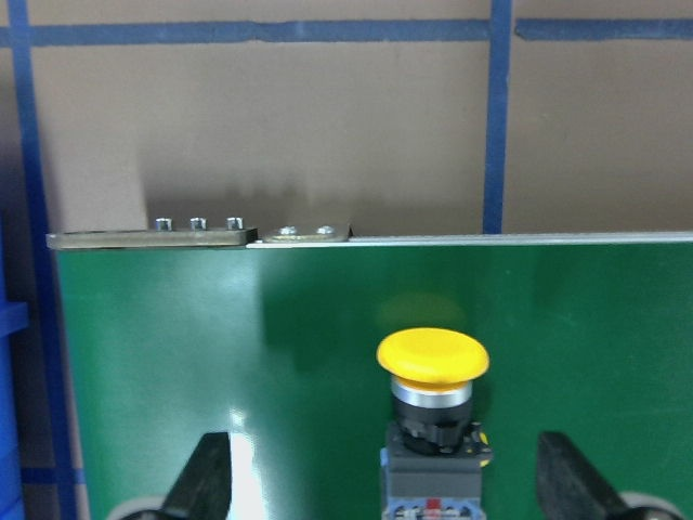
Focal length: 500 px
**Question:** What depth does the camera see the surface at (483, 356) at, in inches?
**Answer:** About 7.7 inches.

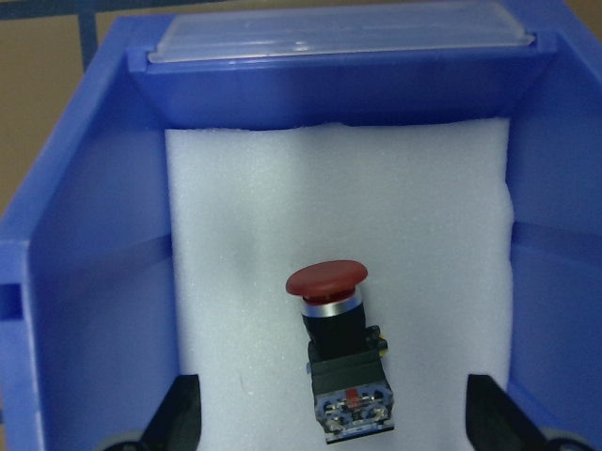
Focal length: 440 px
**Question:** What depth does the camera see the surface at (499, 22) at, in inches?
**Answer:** About 7.2 inches.

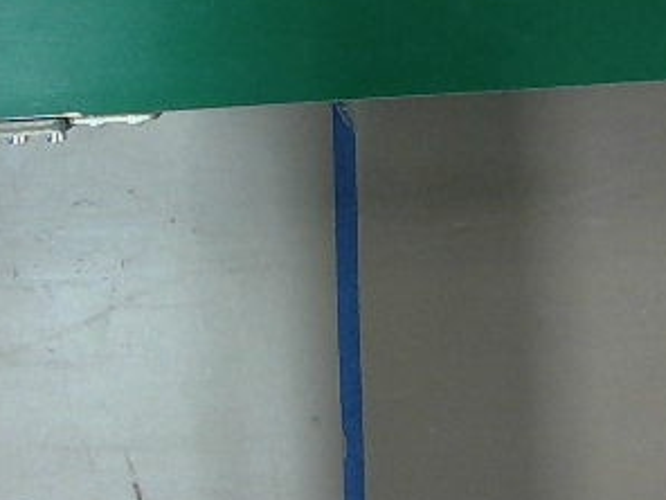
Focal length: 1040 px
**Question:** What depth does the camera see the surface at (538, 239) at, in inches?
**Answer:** About 18.9 inches.

